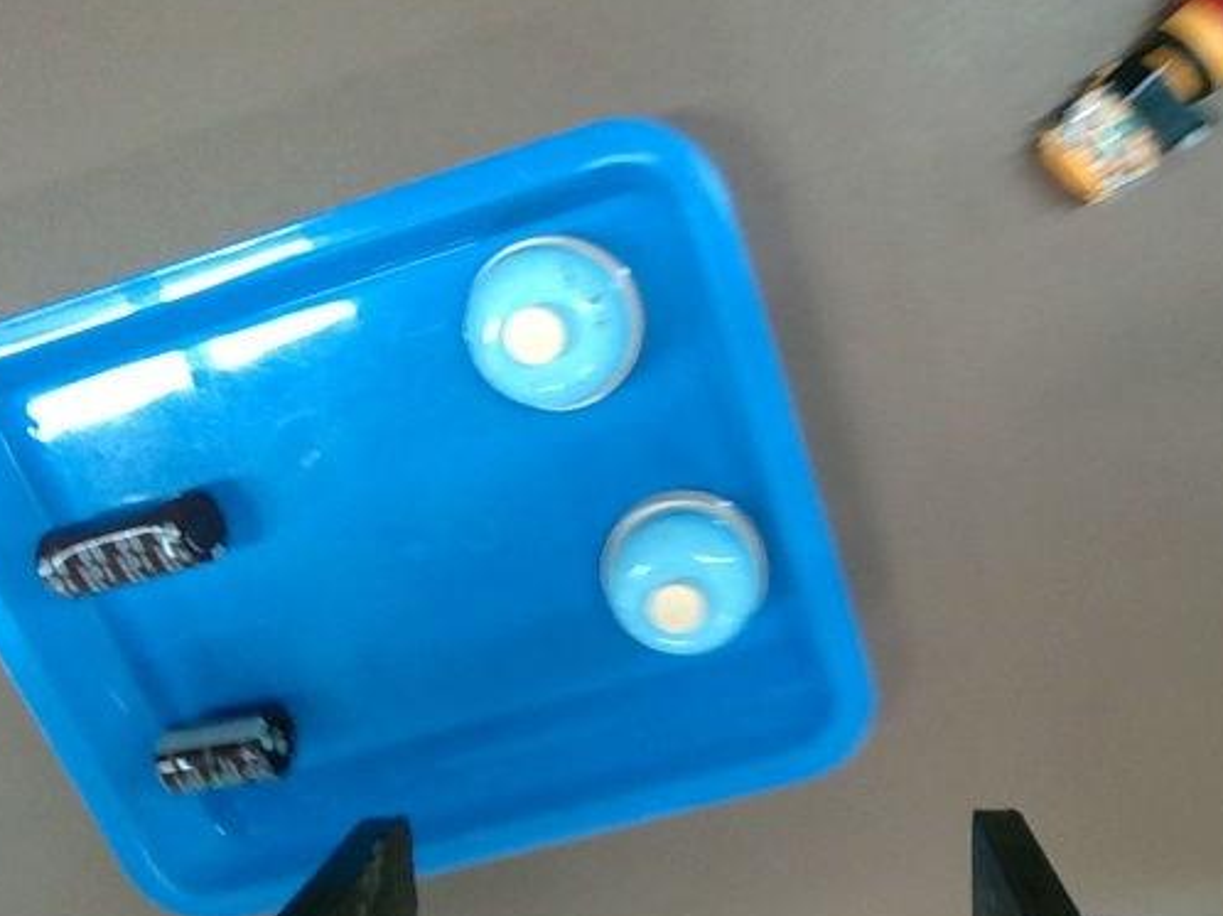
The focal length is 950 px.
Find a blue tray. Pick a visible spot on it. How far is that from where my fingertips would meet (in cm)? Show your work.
Where the fingertips would meet: at (692, 831), depth: about 16.4 cm
Blue tray: at (401, 593), depth: about 39.7 cm
Forward = object depth - fingertip depth = 39.7 - 16.4 = 23.3 cm
Right of the fingertips: about -13.7 cm
Down from the fingertips: about -1.5 cm
Straight-line distance = sqrt(forward^2 + right^2 + down^2) = sqrt(23.3^2 + (-13.7)^2 + (-1.5)^2) = 27.1 cm
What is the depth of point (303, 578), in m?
0.40
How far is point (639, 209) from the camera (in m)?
0.35
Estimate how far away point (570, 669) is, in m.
0.41
